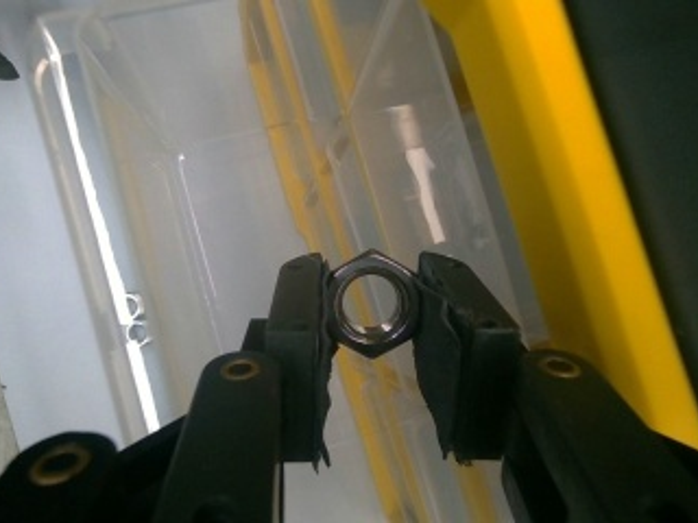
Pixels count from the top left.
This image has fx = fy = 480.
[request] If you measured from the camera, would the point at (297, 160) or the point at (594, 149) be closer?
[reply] The point at (594, 149)
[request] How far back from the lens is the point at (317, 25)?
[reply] 19.0 centimetres
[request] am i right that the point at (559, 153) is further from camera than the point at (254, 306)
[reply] No
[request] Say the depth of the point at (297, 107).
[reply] 33.2 centimetres
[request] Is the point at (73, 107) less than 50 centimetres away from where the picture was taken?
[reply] Yes
